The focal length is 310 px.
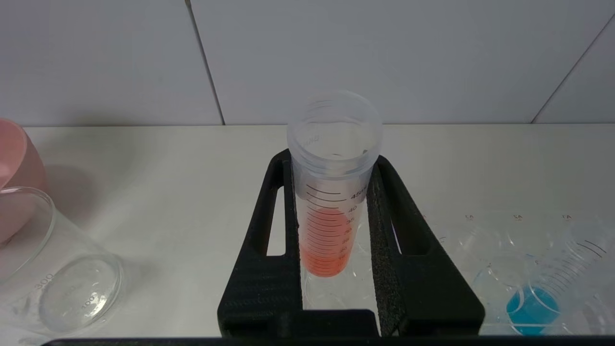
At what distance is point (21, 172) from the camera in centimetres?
27.2

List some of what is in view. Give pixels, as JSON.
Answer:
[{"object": "clear glass beaker", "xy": [57, 283]}]

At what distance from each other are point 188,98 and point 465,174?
1.107ft

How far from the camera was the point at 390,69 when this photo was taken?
0.34 metres

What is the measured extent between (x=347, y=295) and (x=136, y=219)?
23.0 centimetres

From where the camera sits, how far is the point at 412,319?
0.207 ft

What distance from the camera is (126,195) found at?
34.6cm

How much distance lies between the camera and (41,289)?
0.928 ft

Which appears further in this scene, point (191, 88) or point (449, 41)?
point (191, 88)

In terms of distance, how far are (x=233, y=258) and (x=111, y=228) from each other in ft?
0.45

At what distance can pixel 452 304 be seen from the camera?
0.214 feet

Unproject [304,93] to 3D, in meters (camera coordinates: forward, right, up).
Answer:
(0.363, 0.000, 0.090)

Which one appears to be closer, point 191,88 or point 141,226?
point 141,226

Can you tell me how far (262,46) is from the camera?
0.32 meters

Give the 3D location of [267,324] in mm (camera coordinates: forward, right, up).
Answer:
(65, -8, -32)

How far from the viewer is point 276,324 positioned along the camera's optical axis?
64 mm

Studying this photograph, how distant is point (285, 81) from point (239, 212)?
0.15 meters

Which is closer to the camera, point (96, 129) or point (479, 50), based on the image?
point (479, 50)
